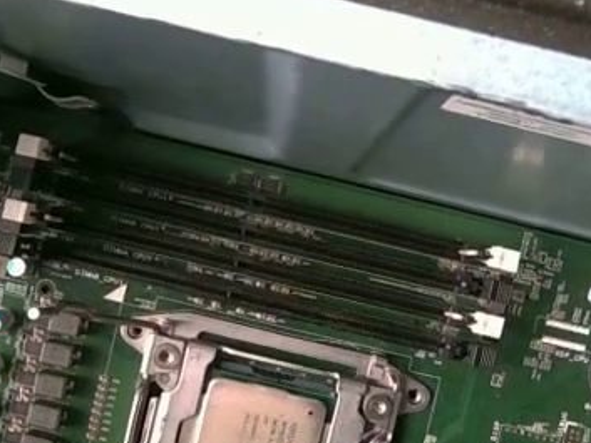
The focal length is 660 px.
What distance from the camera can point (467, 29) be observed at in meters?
0.070

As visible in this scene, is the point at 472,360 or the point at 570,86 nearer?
the point at 570,86

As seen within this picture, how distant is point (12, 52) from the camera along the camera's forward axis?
168mm

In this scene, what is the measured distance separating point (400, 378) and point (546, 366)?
0.049m

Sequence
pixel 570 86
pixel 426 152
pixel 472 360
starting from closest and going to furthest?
pixel 570 86 → pixel 426 152 → pixel 472 360

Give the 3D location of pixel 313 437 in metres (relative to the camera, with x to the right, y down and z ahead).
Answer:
(0.006, 0.068, 0.205)

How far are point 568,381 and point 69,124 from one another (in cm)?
18.5

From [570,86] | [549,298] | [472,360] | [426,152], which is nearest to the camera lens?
[570,86]

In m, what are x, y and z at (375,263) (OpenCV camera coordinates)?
(0.026, 0.014, 0.215)

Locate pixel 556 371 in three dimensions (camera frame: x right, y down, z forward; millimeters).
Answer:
(86, 50, 218)

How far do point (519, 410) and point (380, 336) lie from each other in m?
0.053

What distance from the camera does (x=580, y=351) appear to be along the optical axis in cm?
21.8

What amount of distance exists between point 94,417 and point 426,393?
4.28 inches

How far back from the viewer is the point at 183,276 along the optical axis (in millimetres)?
214

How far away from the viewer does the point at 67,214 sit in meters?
0.213

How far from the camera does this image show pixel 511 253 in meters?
0.201

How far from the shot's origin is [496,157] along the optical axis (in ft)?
0.480

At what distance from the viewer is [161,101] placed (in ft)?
0.619

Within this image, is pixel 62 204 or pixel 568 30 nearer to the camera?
pixel 568 30

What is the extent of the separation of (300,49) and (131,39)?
7.2 cm

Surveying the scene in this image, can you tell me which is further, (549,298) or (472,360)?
(549,298)

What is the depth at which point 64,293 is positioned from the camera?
214 mm
